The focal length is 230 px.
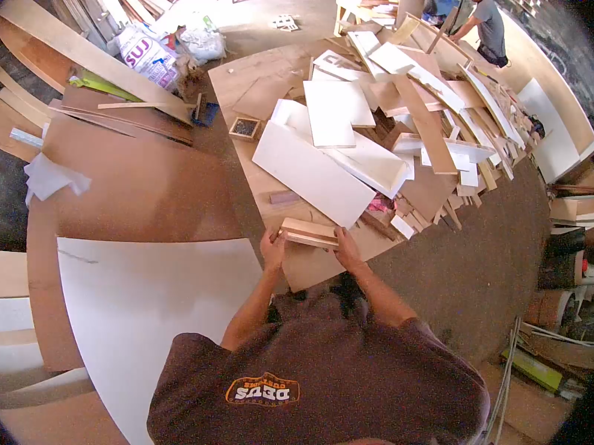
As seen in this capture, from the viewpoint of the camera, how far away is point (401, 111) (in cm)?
70.8

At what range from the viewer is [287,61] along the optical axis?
3.242 ft

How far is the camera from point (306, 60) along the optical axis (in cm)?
98.9

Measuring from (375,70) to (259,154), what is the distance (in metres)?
0.64

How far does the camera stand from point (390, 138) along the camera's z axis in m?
0.84

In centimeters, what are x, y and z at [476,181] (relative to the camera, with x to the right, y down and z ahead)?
(73.6, -15.6, 70.7)

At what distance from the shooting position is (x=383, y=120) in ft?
2.71

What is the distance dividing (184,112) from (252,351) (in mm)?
2044

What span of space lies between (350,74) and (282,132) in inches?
18.78

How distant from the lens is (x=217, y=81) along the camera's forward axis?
0.95 metres

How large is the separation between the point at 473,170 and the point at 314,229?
704 millimetres

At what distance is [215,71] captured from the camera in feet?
3.14

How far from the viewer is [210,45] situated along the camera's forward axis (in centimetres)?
173.2

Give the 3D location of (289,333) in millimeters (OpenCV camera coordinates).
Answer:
(-12, 218, 407)

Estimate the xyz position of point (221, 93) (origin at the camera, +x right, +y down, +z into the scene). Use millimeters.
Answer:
(-358, -626, 938)

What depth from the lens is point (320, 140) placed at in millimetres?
732
